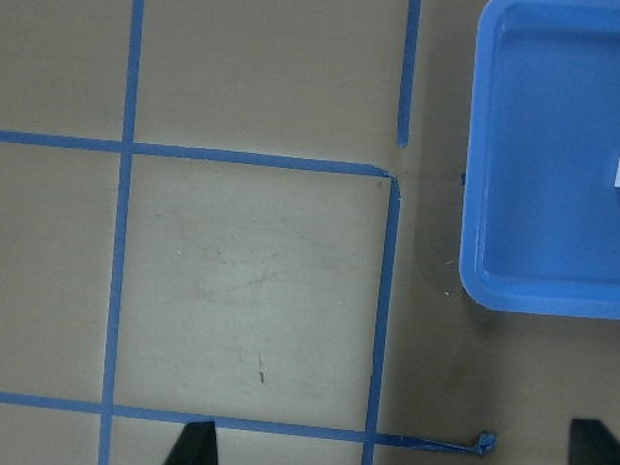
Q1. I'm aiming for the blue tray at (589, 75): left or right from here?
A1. right

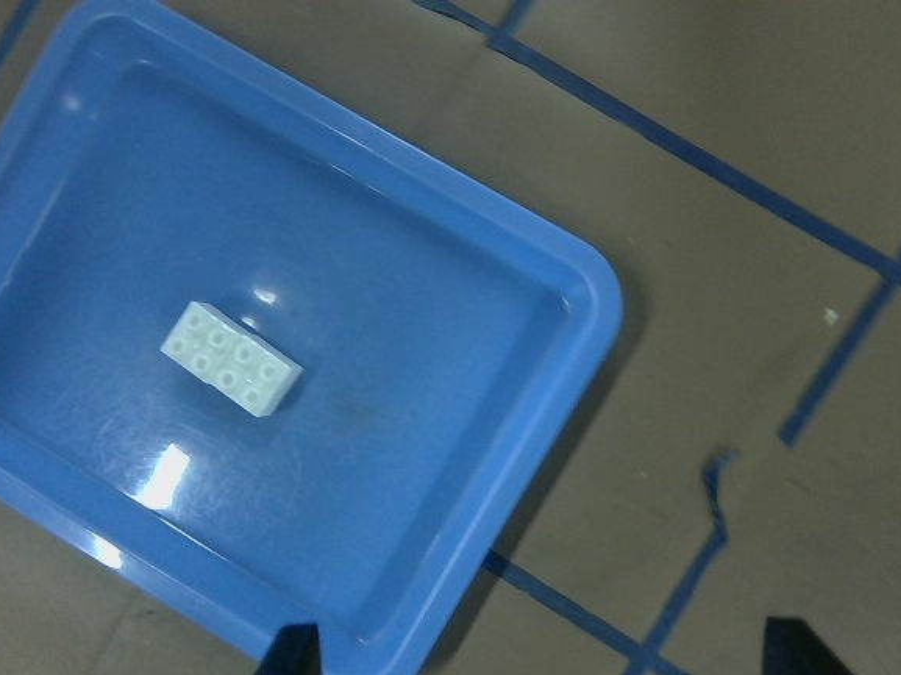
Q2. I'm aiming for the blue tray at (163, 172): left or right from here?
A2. left

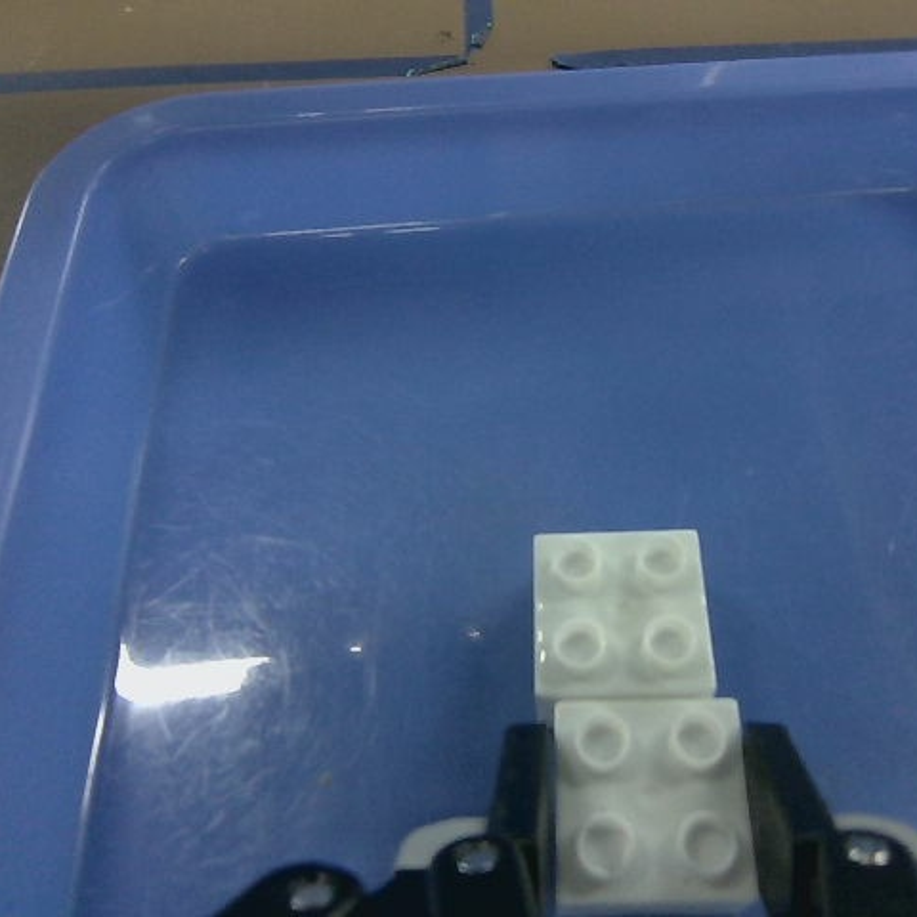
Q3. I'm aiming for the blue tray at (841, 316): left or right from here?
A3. right

